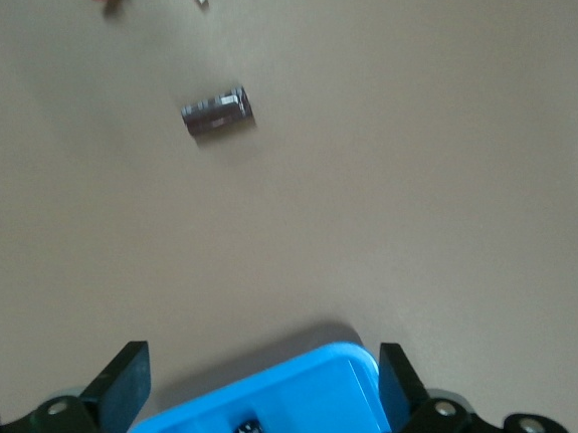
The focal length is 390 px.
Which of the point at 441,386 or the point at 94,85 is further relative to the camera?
the point at 441,386

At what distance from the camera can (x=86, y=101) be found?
377 millimetres

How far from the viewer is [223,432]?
402mm

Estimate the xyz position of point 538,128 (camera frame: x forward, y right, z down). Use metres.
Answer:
(0.382, 0.246, -0.087)

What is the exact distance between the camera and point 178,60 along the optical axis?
0.38m

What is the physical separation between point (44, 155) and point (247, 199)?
20.5 centimetres

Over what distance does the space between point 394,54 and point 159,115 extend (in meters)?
0.24

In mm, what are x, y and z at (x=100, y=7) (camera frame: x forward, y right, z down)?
(370, -181, -201)

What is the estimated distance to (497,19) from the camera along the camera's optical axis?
373 mm

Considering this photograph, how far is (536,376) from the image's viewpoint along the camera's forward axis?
1.323 ft

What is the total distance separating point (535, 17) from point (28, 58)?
0.49 meters

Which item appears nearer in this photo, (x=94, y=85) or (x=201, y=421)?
(x=94, y=85)

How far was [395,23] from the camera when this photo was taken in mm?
373

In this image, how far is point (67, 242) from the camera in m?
0.39

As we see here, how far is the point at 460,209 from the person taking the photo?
15.28 inches

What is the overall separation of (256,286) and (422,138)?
0.22 m

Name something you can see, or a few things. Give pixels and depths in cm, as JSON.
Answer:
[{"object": "electrolytic capacitor", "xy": [216, 112], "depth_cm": 35.1}]
